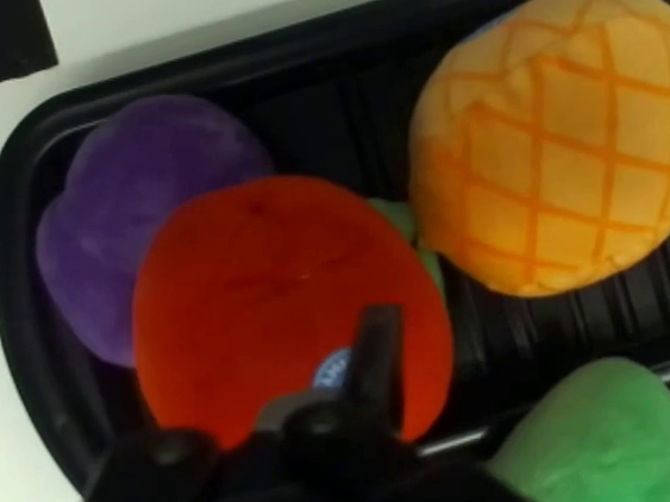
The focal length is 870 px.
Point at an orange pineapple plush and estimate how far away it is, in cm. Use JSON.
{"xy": [569, 137], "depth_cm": 22.0}
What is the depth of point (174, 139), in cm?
24.9
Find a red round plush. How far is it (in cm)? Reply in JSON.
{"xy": [283, 290], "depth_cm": 19.1}
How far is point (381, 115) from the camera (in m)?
0.30
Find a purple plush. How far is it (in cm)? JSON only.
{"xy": [148, 184], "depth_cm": 24.2}
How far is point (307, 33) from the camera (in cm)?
28.2
